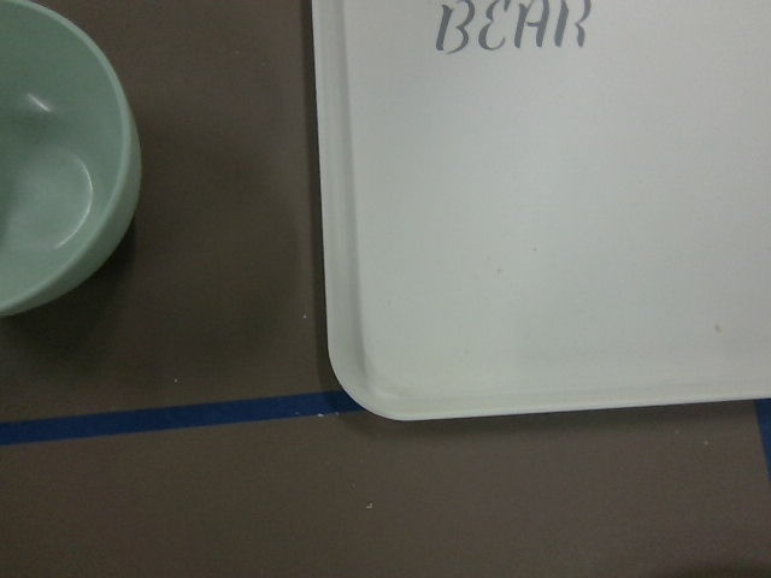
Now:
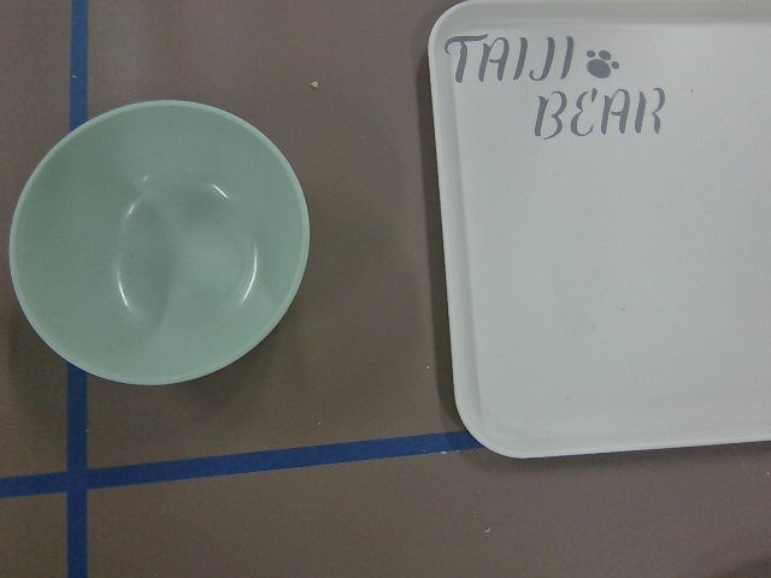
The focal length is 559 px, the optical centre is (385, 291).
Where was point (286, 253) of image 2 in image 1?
[117, 178]
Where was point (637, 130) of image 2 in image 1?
[557, 43]
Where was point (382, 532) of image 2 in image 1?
[245, 507]
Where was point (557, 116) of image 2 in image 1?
[463, 27]
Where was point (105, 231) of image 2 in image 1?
out of view
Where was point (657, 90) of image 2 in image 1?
out of view
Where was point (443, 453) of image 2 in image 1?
[320, 416]
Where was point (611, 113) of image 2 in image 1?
[527, 24]
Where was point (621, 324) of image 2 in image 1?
[532, 266]
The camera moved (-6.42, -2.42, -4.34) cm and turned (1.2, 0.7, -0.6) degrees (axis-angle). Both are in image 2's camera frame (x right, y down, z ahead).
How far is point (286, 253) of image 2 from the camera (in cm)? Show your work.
Same point in image 1: (117, 178)
Lens distortion: small
With the camera's turn undone = (117, 178) rotated by (-1.2, -0.7, 0.6) degrees = (111, 187)
Disparity in x = 111 - 286 = -175 px
Pixels from centre = 111 - 385 = -274 px
Depth = (focal length · move right - pixels from centre · move ahead) / disparity = (559 · (-6.42) - (-274) · (-4.34)) / (-175) = (-3588.78 - 1189.16) / (-175) = -4777.94 / (-175) = 27.3 cm
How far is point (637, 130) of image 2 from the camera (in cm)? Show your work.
Same point in image 1: (557, 43)
Lens distortion: small
With the camera's turn undone = (557, 43) rotated by (-1.2, -0.7, 0.6) degrees = (551, 60)
Disparity in x = 551 - 637 = -86 px
Pixels from centre = 551 - 385 = 166 px
Depth = (focal length · move right - pixels from centre · move ahead) / disparity = (559 · (-6.42) - 166 · (-4.34)) / (-86) = (-3588.78 - (-720.44)) / (-86) = -2868.34 / (-86) = 33.4 cm
